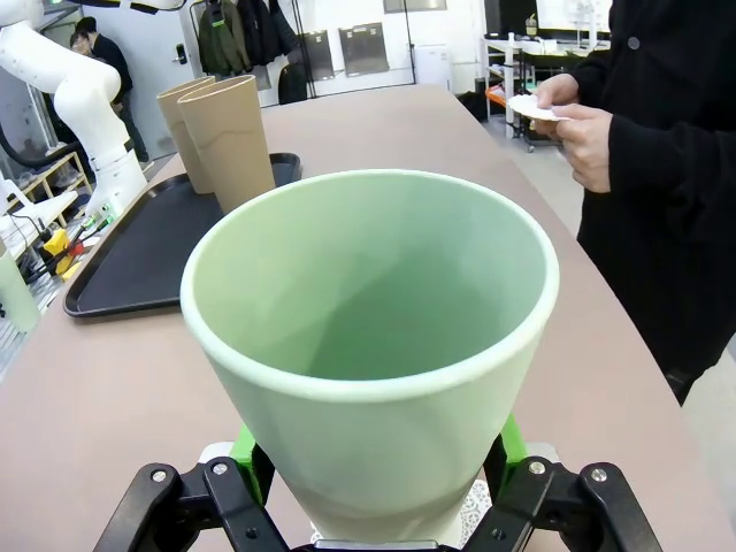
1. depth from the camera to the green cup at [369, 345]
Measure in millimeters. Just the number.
150
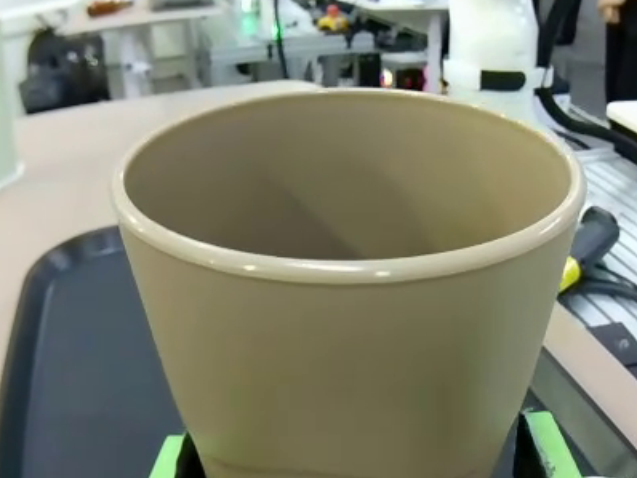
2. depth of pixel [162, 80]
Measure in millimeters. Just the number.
2144
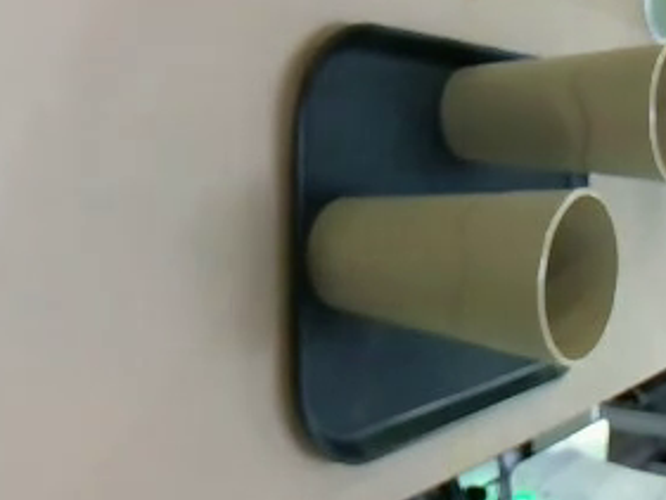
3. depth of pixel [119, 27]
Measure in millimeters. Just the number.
387
